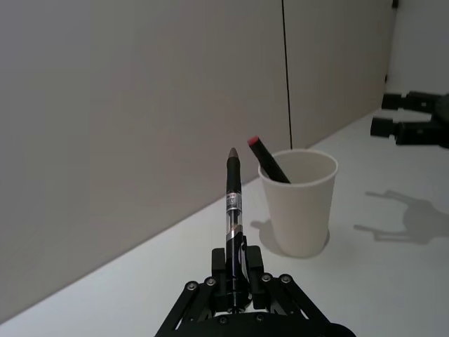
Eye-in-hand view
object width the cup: 0.071 m
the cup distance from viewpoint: 0.291 m
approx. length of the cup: 0.129 m
